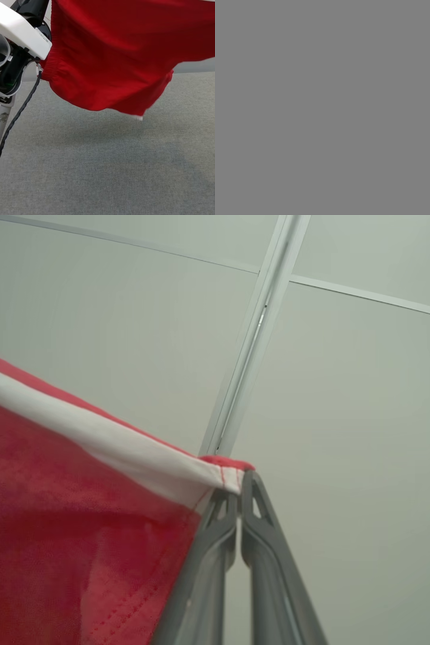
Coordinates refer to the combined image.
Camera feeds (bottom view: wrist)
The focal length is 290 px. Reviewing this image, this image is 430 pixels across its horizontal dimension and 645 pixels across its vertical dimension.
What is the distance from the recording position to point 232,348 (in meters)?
0.717

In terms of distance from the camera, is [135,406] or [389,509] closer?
[389,509]

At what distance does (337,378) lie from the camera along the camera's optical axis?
0.653 meters

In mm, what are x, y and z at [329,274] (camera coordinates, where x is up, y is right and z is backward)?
(362, 269, -698)

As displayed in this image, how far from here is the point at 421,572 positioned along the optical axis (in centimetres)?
55.4

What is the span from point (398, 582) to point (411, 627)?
9.4cm

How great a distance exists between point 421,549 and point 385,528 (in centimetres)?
8.1

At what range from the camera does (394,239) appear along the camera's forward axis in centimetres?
68.0

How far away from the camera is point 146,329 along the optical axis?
0.771 m

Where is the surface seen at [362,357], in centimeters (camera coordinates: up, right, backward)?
(16.2, 32.7, -64.9)

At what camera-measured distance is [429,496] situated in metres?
0.577

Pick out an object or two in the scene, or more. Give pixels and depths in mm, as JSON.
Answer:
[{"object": "wall seams", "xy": [428, 310], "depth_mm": 637}]

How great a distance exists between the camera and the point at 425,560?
556 mm

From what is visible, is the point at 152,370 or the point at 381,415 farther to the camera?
the point at 152,370

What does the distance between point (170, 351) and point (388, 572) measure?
0.698 m

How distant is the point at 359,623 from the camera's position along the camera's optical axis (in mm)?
560

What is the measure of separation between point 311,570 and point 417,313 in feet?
2.016

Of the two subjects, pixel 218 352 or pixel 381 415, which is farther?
pixel 218 352
